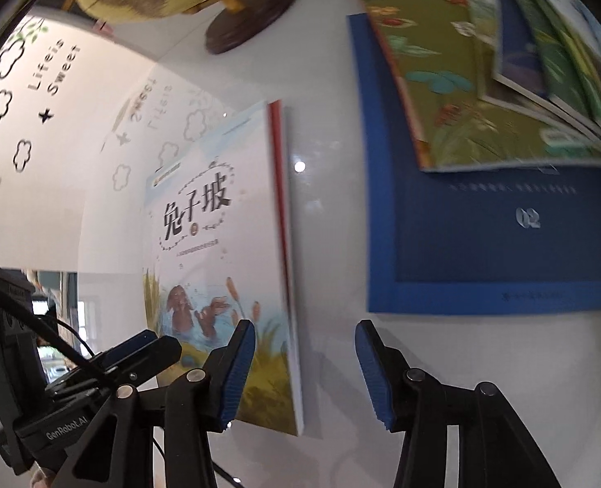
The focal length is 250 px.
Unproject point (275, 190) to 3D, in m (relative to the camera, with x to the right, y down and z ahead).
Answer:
(-0.016, -0.034, 0.157)

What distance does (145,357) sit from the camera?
117 mm

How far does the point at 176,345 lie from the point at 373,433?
0.13 metres

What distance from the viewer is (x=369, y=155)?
0.13 metres

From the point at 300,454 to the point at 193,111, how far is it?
0.32 metres

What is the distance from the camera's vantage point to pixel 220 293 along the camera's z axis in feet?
0.55

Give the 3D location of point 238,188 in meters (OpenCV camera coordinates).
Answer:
(-0.044, -0.040, 0.175)

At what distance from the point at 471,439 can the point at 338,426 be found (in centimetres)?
9.2

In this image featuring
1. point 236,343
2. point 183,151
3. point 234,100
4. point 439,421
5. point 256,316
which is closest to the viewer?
point 439,421

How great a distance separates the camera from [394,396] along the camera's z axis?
6.7cm

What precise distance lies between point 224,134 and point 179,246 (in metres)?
0.10

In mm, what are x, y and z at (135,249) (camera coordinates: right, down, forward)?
(-193, 4, 253)

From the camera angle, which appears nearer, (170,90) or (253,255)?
(253,255)

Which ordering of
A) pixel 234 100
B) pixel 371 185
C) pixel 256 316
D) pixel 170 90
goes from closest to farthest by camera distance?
pixel 371 185 → pixel 256 316 → pixel 234 100 → pixel 170 90

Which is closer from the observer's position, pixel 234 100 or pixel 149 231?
pixel 234 100

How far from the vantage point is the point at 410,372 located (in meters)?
0.07

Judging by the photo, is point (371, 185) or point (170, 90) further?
point (170, 90)

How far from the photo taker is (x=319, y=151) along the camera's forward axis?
0.483 feet

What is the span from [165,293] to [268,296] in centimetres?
11.6

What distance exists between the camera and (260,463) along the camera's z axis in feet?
0.46

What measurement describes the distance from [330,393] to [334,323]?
42 millimetres

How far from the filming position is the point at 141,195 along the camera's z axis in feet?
0.86

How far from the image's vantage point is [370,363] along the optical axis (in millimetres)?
89
